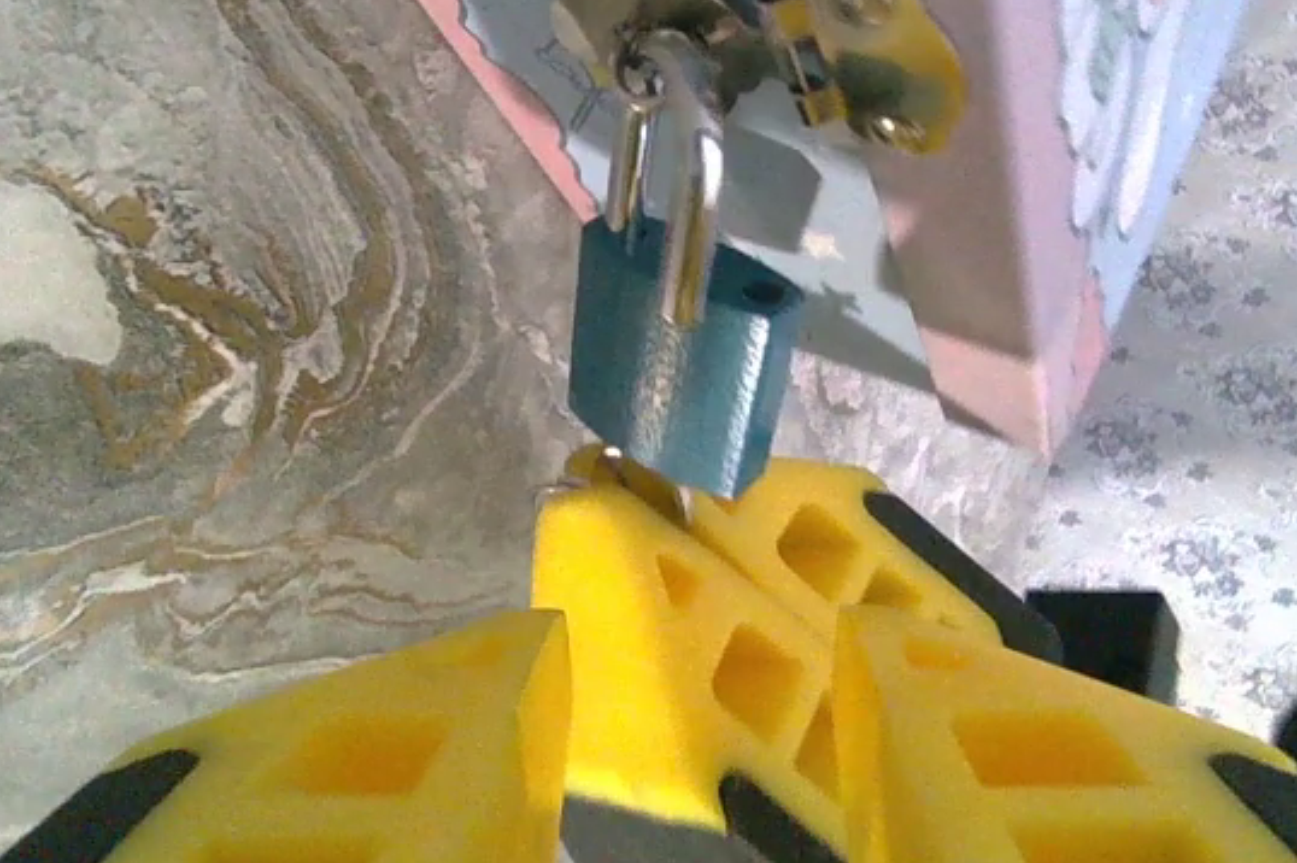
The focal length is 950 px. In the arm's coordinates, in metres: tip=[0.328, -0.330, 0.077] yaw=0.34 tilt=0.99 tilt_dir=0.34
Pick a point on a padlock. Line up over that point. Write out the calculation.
Padlock: at (683, 321)
Going straight down, the gripper lands at: (322, 469)
Offset right in the image ≈ 0.012 m
Offset up in the image ≈ 0.030 m
Image right, in the arm's axes = (cos(yaw), sin(yaw)) = (cos(0.34), sin(0.34)) = (0.943, 0.333)
Image up, in the arm's axes = (-sin(yaw), cos(yaw)) = (-0.333, 0.943)
Move = offset right × image right + offset up × image up = 0.012 × (0.943, 0.333) + 0.030 × (-0.333, 0.943) = (0.001, 0.032) m
Goal = tip + move = (0.328, -0.330) + (0.001, 0.032) = (0.329, -0.298) m
Distance to move = √(0.001² + 0.032²) = 0.032 m
Lined up before the move (within 0.02 m)? 0.032 ≥ 0.02, so no
